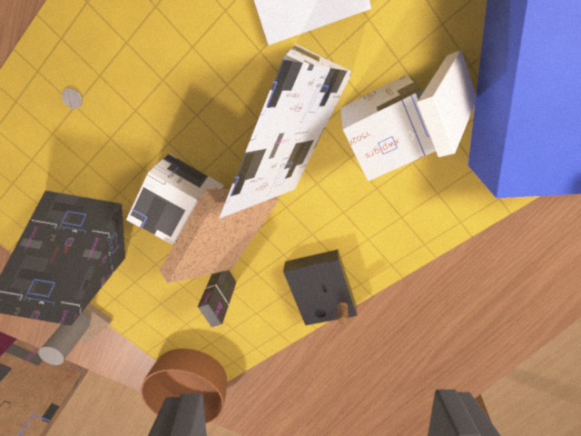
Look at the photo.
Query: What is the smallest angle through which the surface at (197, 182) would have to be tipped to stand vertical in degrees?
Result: 0 deg
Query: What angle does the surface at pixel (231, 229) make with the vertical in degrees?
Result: 39 deg
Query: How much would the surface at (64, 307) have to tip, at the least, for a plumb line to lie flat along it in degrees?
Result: 33 deg
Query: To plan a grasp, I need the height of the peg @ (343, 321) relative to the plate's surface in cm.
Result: 2.3cm
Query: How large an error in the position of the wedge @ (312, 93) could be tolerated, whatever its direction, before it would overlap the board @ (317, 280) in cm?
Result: 7.8cm
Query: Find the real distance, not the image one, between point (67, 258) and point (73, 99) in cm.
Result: 15.0cm
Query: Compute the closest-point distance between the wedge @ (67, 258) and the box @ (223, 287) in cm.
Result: 10.3cm
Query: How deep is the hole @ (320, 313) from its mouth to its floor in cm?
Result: 0.4cm
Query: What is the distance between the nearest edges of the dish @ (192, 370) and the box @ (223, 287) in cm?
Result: 11.4cm
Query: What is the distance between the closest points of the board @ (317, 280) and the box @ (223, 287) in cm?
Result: 6.2cm
